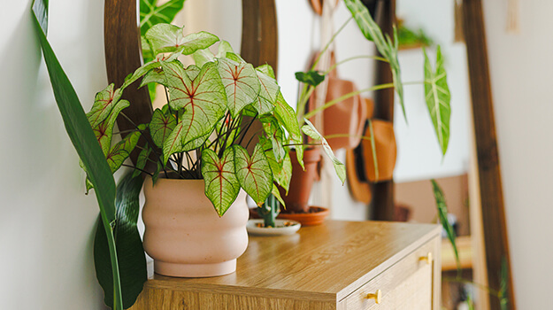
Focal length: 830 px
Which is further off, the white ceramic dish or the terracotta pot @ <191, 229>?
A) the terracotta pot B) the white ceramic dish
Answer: B
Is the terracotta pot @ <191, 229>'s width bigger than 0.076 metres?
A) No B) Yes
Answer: B
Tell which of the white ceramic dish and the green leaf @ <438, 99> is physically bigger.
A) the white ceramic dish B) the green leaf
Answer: B
